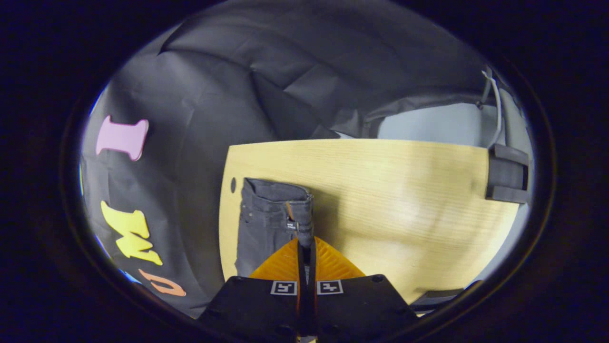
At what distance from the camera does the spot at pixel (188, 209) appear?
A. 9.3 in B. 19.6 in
B
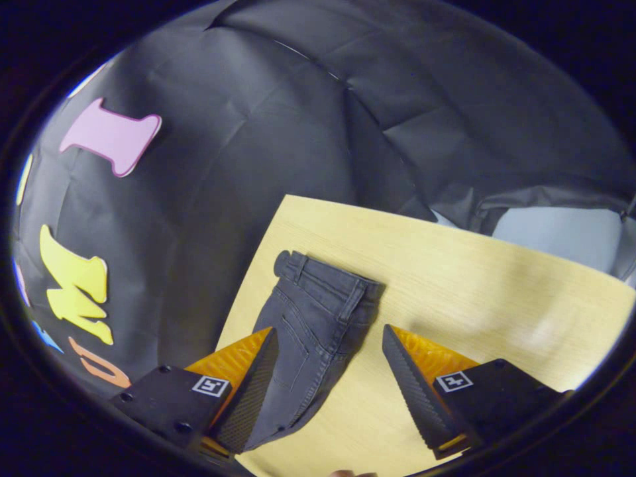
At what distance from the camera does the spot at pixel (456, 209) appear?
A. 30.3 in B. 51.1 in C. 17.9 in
A
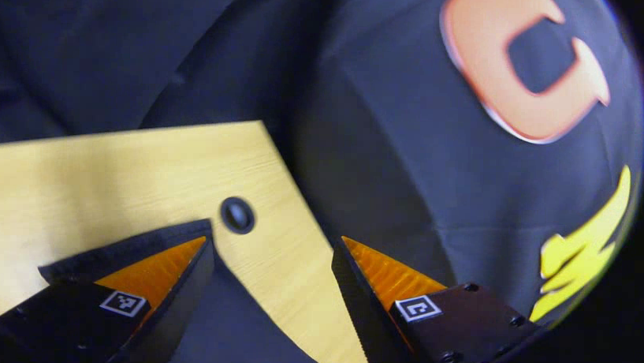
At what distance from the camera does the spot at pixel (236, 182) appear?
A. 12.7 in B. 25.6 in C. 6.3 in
A
